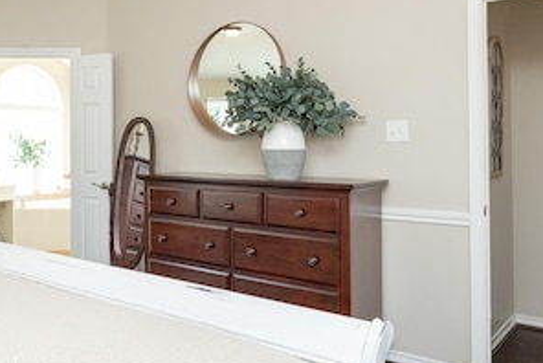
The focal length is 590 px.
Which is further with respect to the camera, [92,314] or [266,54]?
[266,54]

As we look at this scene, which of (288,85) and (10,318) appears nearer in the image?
(10,318)

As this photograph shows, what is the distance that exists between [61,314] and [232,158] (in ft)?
7.92

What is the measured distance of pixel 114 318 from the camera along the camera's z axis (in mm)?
1552

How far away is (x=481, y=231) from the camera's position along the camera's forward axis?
314cm

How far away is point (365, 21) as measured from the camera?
3.35m

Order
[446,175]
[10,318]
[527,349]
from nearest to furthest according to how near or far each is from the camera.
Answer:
1. [10,318]
2. [446,175]
3. [527,349]

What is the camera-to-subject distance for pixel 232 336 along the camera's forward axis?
1.55 metres

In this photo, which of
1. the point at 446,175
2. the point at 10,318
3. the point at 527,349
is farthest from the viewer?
the point at 527,349

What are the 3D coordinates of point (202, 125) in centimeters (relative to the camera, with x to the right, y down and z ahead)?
(-48, -38, 400)

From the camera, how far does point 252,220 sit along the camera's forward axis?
307 centimetres

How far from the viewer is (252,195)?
305cm

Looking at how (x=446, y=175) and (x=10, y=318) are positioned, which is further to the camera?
(x=446, y=175)

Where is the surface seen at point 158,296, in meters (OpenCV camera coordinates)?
(-0.34, 0.34, 1.74)

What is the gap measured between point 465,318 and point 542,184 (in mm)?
1398

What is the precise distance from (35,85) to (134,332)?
552 centimetres

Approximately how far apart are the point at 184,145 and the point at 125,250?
87cm

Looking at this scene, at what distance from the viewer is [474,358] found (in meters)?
3.17

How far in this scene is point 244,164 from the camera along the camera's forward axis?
3.85 meters

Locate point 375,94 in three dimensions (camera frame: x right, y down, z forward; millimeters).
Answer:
(541, -481, 3338)

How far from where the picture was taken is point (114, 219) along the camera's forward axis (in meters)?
4.22

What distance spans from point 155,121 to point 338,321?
3.03m

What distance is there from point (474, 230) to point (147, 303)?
6.34 feet
